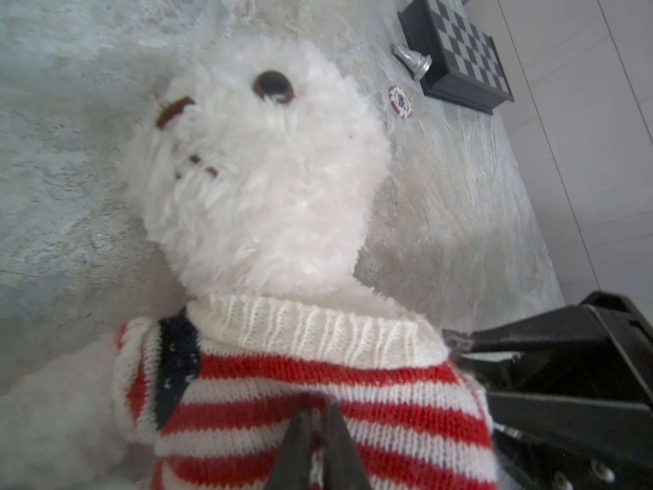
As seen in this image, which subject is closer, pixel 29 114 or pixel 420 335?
pixel 420 335

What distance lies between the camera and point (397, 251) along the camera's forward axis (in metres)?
0.282

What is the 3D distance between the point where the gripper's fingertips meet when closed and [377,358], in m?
0.029

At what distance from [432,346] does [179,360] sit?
0.093 metres

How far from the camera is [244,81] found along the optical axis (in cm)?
10.6

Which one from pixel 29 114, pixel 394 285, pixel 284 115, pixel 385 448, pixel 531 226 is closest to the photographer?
pixel 385 448

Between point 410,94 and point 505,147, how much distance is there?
1.019ft

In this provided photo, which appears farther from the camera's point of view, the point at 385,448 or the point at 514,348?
the point at 514,348

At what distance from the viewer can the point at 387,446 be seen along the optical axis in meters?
0.084

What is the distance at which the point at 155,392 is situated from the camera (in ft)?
0.318

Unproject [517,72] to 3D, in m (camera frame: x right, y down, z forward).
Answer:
(0.409, -0.345, 0.627)

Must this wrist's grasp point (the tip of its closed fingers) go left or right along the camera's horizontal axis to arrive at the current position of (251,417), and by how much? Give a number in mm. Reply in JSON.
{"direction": "left", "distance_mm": 20}

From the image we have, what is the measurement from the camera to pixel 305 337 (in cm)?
9.0

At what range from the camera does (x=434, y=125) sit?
404mm

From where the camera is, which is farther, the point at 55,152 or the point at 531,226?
the point at 531,226

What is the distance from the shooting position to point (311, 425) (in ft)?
0.265

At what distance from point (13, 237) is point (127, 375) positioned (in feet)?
0.275

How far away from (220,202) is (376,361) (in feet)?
0.243

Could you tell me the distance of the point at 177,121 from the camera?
100mm

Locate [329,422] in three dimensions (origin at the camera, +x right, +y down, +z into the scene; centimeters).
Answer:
(0.1, 4.9, 7.9)

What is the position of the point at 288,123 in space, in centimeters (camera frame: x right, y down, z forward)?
(-1.5, -4.3, 10.6)

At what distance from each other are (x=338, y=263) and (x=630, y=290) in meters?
0.716

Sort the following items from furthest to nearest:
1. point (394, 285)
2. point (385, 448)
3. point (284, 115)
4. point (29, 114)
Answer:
point (394, 285) > point (29, 114) > point (284, 115) > point (385, 448)

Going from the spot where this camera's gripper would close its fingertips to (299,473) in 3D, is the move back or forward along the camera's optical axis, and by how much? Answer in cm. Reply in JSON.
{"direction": "back", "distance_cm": 3.0}

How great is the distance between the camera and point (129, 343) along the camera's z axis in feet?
0.344

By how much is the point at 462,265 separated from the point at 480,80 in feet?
0.961

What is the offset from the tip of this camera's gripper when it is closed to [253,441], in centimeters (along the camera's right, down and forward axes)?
(-1.9, 0.3, -0.7)
